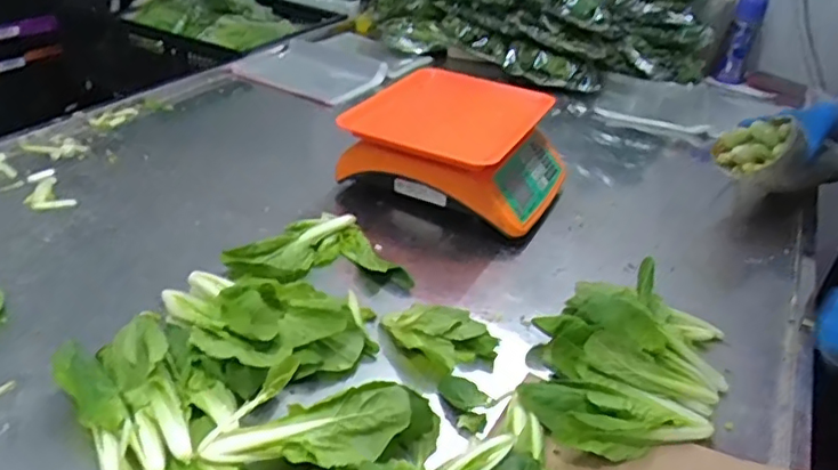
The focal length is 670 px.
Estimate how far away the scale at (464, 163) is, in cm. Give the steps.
Edge pixels: (336, 117), (560, 192)
Real size: about 34.6 cm
Apparent size = sqrt((560 - 336)^2 + (192 - 117)^2) = 236 px
Distance = focal length * real size / apparent size = 670 * 34.6 / 236 = 98.2 cm
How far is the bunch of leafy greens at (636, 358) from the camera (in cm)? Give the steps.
Edge pixels: (519, 387), (728, 387)
Real size: about 21.1 cm
Apparent size = 728 - 519 = 209 px
Distance = focal length * real size / apparent size = 670 * 21.1 / 209 = 67.6 cm
